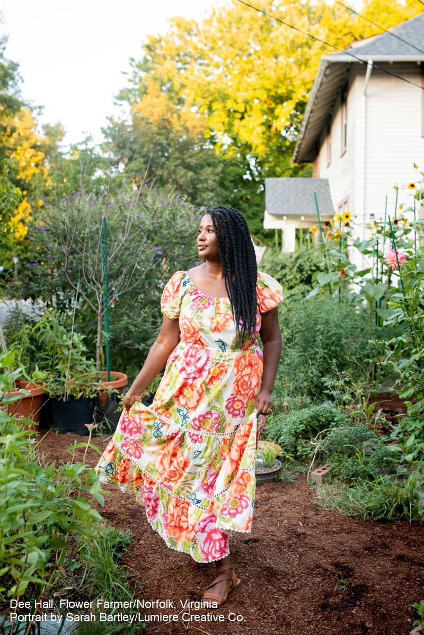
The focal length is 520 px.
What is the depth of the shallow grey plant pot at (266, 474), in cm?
367.2
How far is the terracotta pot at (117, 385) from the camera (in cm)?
496.1
